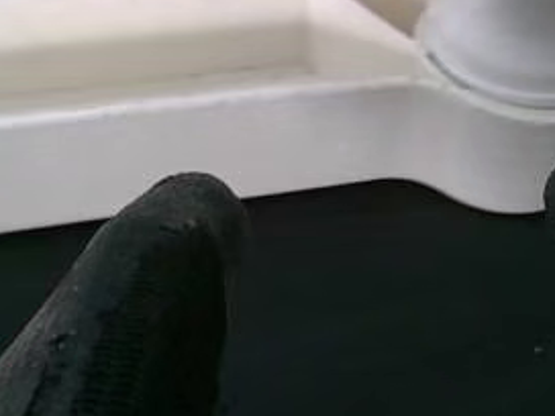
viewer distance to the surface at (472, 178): 7.6 in
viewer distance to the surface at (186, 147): 7.2 in
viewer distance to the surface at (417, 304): 7.5 in
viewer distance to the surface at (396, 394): 6.8 in
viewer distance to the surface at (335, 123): 7.4 in
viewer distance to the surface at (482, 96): 7.0 in
